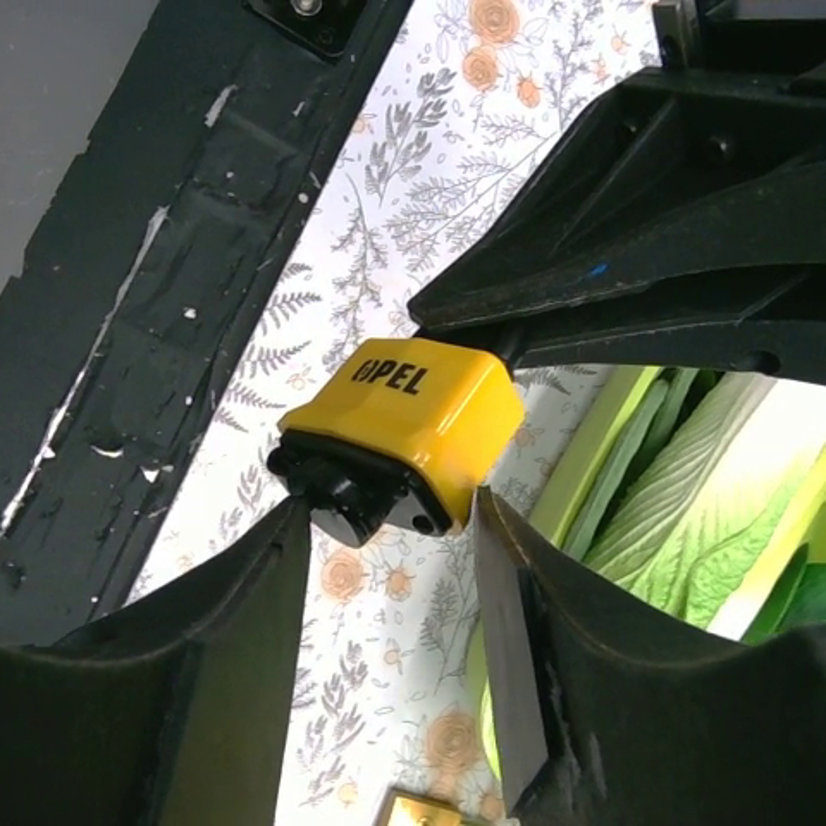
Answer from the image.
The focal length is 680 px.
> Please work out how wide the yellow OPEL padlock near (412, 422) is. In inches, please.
Looks like 2.1 in.
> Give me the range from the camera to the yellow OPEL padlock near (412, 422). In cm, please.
The camera is 13.8 cm from the yellow OPEL padlock near (412, 422).
